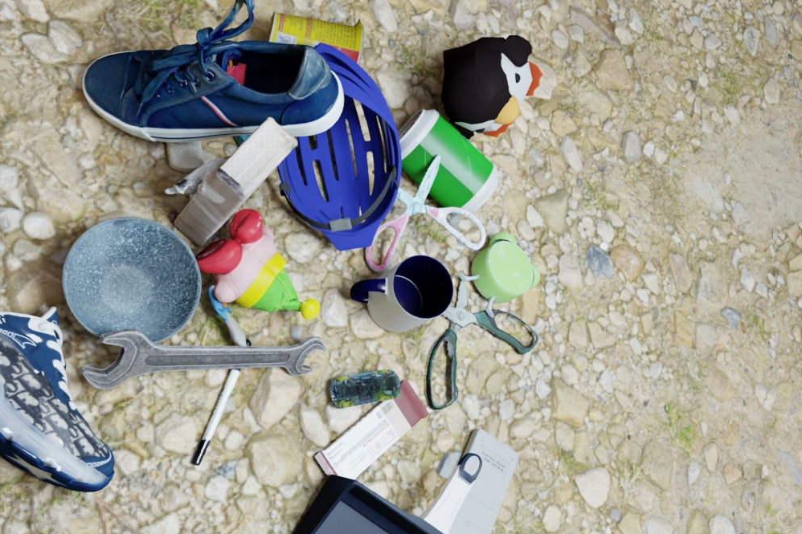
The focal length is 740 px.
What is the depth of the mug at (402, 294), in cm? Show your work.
Edges: (368, 313), (450, 274)
Actual size parallel to the image plane ≈ 11.2 cm
Apparent size = sqrt((450 - 368)^2 + (313 - 274)^2) = 91 px
Distance = focal length * actual size / apparent size = 740 * 11.2 / 91 = 91.1 cm
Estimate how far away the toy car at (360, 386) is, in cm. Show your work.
Edges: (329, 394), (400, 381)
Actual size parallel to the image plane ≈ 8.8 cm
Apparent size = sqrt((400 - 329)^2 + (394 - 381)^2) = 72 px
Distance = focal length * actual size / apparent size = 740 * 8.8 / 72 = 90.4 cm
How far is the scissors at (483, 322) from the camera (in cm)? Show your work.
Edges: (517, 316), (428, 405)
Actual size parallel to the image plane ≈ 17.0 cm
Apparent size = sqrt((517 - 428)^2 + (405 - 316)^2) = 126 px
Distance = focal length * actual size / apparent size = 740 * 17.0 / 126 = 99.8 cm
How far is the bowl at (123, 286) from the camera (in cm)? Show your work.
Edges: (61, 279), (201, 279)
Actual size parallel to the image plane ≈ 14.8 cm
Apparent size = 201 - 61 = 140 px
Distance = focal length * actual size / apparent size = 740 * 14.8 / 140 = 78.2 cm
